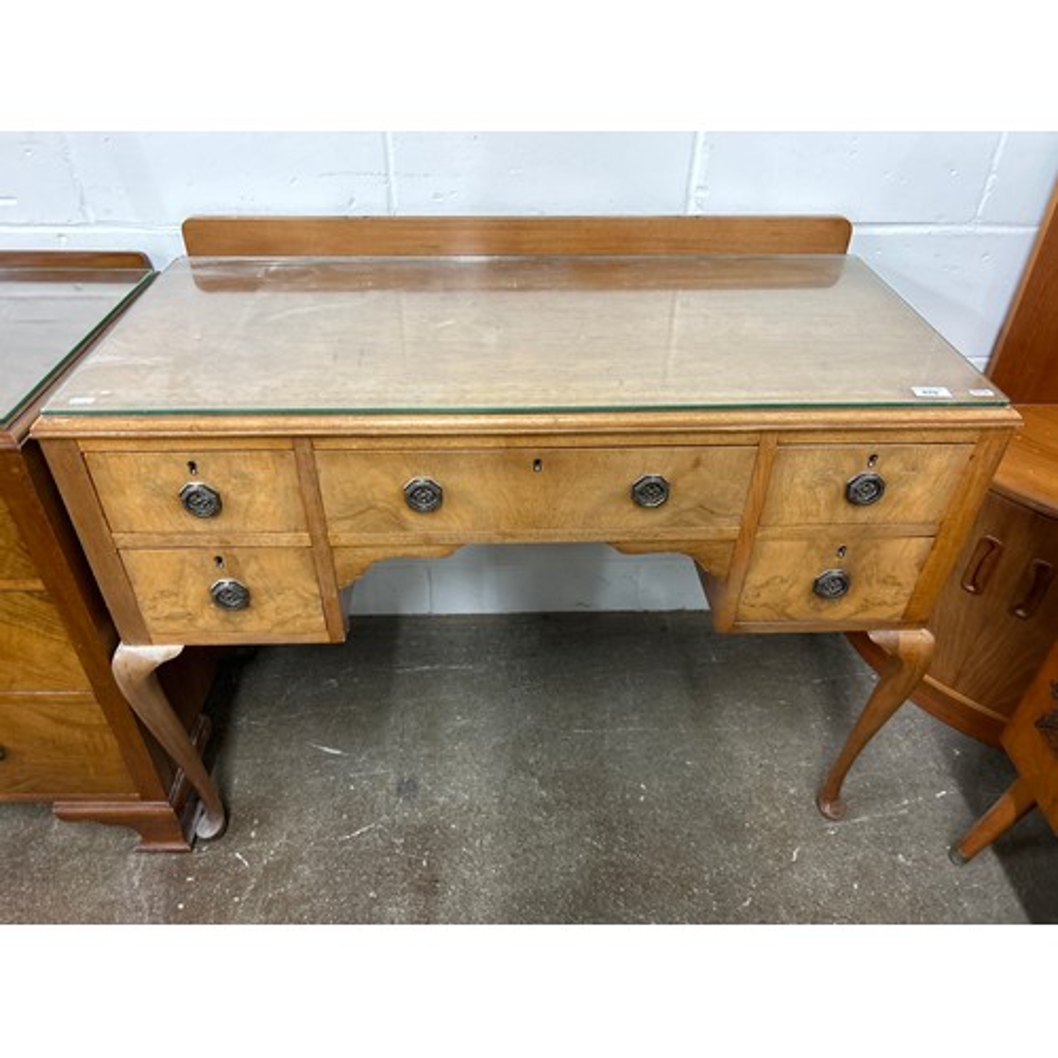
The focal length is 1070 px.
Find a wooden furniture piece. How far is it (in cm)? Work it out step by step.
Pixel: (517, 430)
Edges: (34, 430), (1016, 422)
Apparent size = sqrt((1016 - 34)^2 + (430 - 422)^2) = 982 px
Real size ≈ 122.6 cm
Distance from the camera = focal length * real size / apparent size = 1070 * 122.6 / 982 = 133.6 cm
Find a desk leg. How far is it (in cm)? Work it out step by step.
Pixel: (168, 724)
Edges: (125, 644), (221, 832)
Apparent size = sqrt((221 - 125)^2 + (832 - 644)^2) = 211 px
Real size ≈ 28.7 cm
Distance from the camera = focal length * real size / apparent size = 1070 * 28.7 / 211 = 145.5 cm
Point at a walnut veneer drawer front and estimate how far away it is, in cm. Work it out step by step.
Pixel: (536, 494)
Edges: (324, 498), (748, 485)
Apparent size = sqrt((748 - 324)^2 + (498 - 485)^2) = 424 px
Real size ≈ 51.9 cm
Distance from the camera = focal length * real size / apparent size = 1070 * 51.9 / 424 = 131.0 cm
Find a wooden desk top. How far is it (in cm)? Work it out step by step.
Pixel: (519, 339)
Edges: (96, 348), (942, 339)
Apparent size = sqrt((942 - 96)^2 + (348 - 339)^2) = 846 px
Real size ≈ 108.5 cm
Distance from the camera = focal length * real size / apparent size = 1070 * 108.5 / 846 = 137.2 cm
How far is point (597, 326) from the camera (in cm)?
140.4
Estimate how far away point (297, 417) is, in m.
1.23
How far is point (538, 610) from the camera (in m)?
2.14
